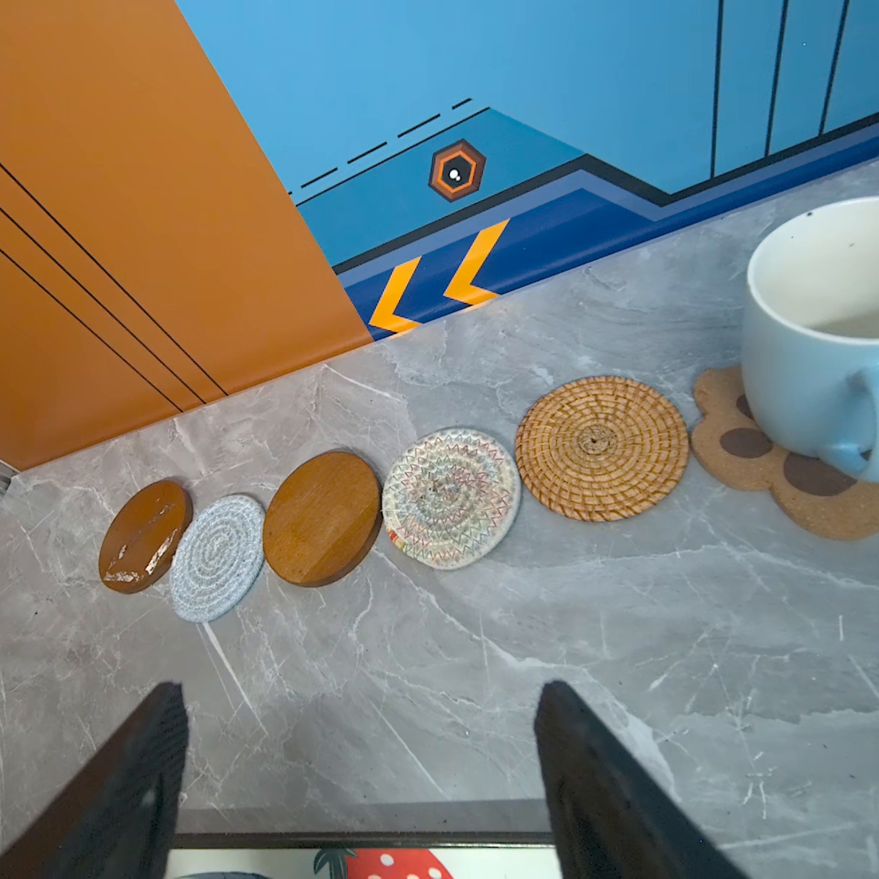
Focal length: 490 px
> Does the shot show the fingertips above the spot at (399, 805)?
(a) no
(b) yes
b
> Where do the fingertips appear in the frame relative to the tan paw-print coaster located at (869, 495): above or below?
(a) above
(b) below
b
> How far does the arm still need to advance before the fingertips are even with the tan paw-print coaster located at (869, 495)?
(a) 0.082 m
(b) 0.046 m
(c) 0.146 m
c
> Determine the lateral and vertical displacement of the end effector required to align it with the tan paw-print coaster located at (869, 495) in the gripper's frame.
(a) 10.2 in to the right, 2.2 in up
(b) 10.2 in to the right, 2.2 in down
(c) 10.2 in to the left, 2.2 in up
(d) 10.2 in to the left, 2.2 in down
b
